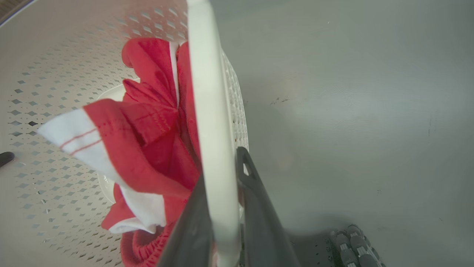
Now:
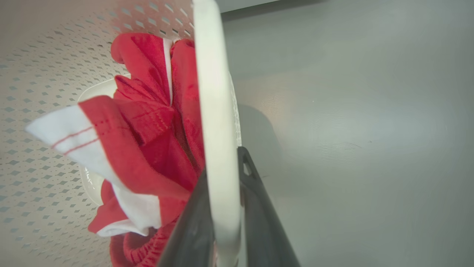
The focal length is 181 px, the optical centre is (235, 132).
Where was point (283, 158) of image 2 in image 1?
[295, 49]
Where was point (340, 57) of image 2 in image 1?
out of view
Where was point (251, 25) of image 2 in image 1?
out of view
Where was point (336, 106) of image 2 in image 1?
[324, 14]
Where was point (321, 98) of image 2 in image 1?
[315, 11]
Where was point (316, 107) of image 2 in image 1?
[313, 17]
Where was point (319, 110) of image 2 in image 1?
[314, 18]
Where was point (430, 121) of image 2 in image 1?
[379, 16]
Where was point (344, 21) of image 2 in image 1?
out of view
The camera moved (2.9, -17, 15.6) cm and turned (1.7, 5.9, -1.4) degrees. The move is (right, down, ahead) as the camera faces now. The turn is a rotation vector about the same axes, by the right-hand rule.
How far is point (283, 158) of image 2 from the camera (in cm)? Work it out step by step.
Same point in image 1: (295, 49)
Lens distortion: small
Without the rotation = (295, 49) rotated by (-1.7, -5.9, 1.4) degrees = (276, 59)
Parallax in y = 59 - 158 = -99 px
Pixels from centre = 59 - 132 = -73 px
Depth = (focal length * move down - pixels from centre * move ahead) / parallax = (181 * (-17) - (-73) * 15.6) / (-99) = (-3077 - (-1138.8)) / (-99) = -1938.2 / (-99) = 19.6 cm
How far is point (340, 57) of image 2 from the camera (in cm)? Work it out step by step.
Same point in image 1: out of view, so can't triangulate
Depth ~ 17.5 cm
